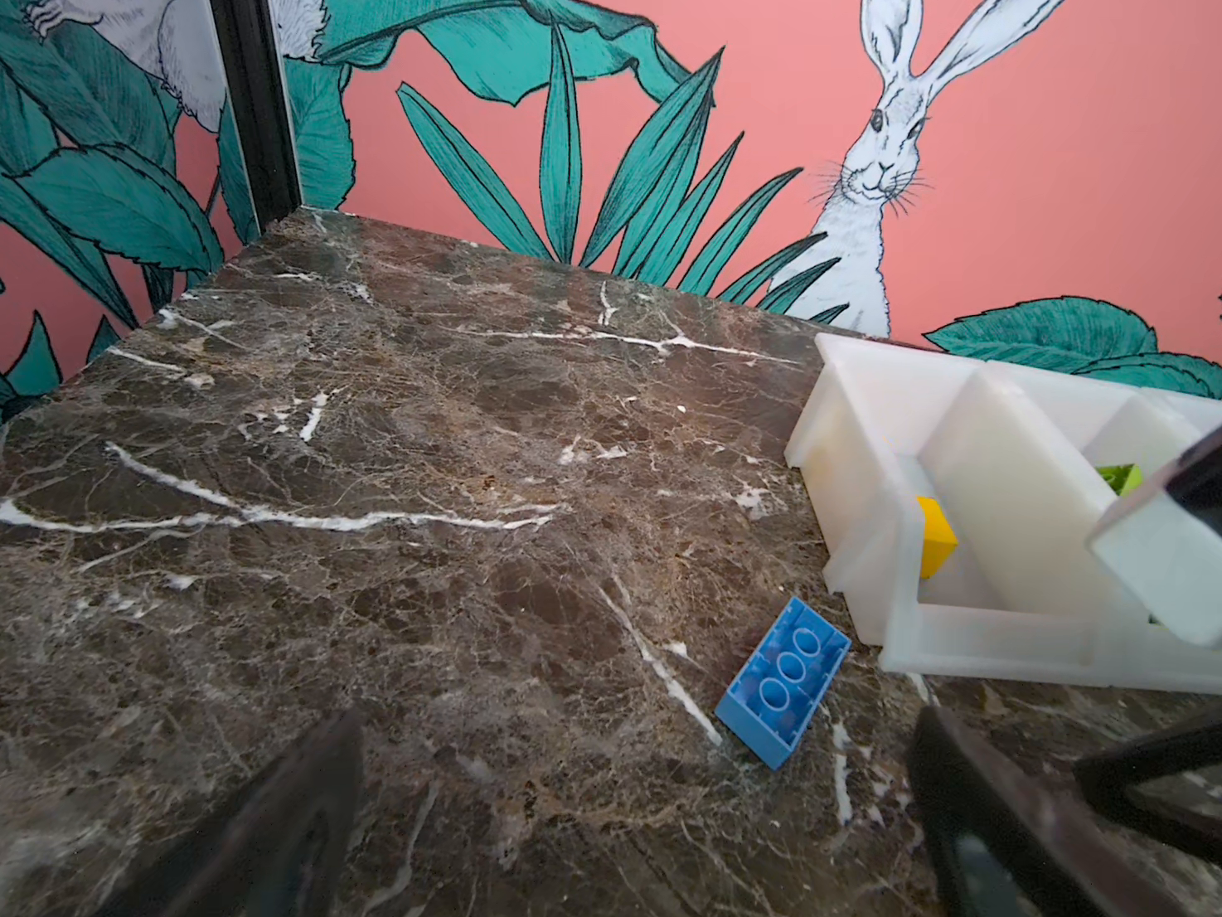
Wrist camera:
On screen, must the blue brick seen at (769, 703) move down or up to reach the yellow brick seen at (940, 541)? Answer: up
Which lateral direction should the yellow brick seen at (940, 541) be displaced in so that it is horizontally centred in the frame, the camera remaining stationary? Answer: left
